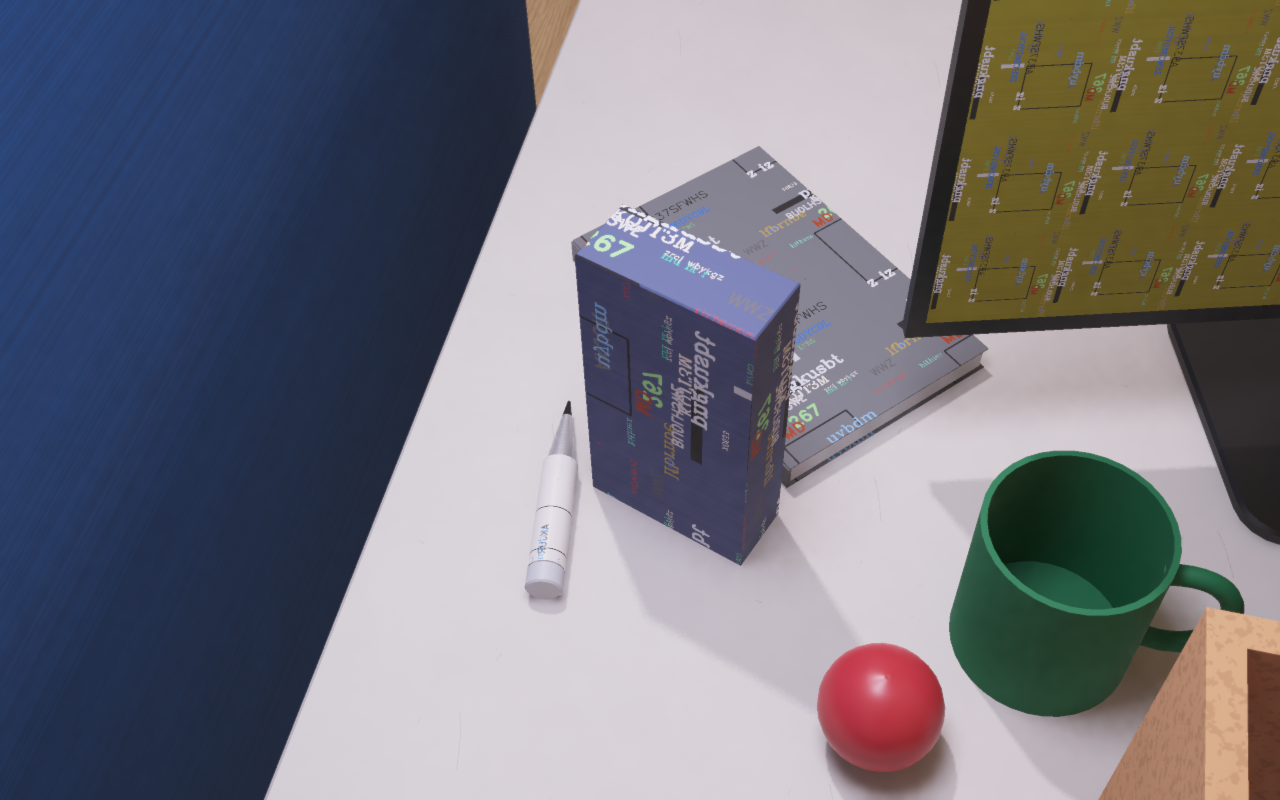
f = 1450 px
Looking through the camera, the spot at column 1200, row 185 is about 64 cm away.
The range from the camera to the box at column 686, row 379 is 64 cm.
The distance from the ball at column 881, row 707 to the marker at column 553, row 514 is 20 cm.
